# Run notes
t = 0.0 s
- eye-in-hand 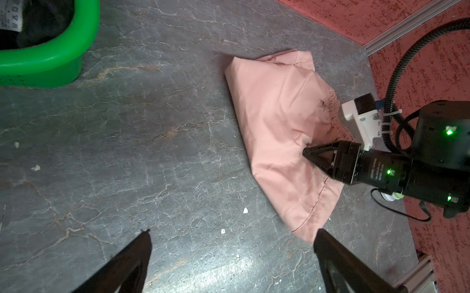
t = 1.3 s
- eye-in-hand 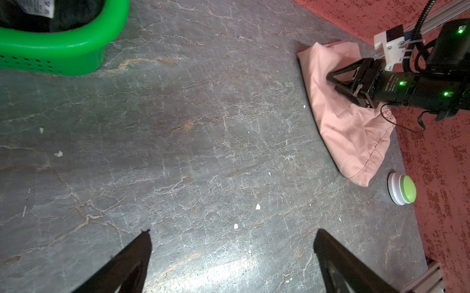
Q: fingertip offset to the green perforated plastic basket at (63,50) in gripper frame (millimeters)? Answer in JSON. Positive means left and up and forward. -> {"left_mm": 123, "up_mm": 92, "forward_mm": 79}
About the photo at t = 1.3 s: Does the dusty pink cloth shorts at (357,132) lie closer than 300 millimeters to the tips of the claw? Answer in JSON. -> {"value": false}
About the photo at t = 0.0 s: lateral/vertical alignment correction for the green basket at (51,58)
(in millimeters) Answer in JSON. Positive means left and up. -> {"left_mm": 137, "up_mm": 87}
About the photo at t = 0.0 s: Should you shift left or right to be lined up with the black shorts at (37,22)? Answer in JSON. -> {"value": "left"}
